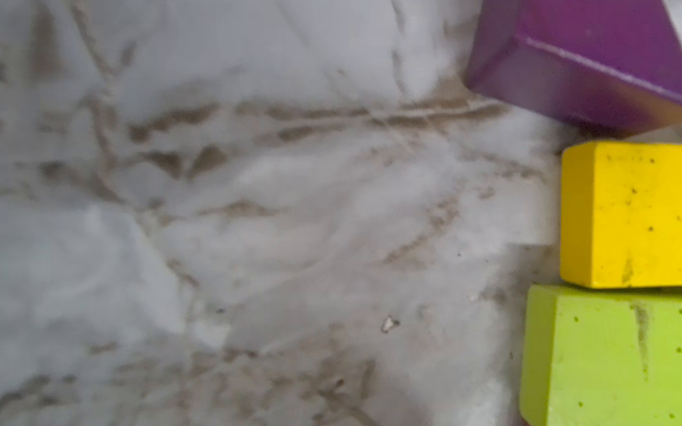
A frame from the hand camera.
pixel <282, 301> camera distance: 10.2 centimeters
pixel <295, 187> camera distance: 10.2 centimeters
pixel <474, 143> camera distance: 10.1 centimeters
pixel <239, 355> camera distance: 10.2 centimeters
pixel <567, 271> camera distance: 9.7 centimeters
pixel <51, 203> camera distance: 10.2 centimeters
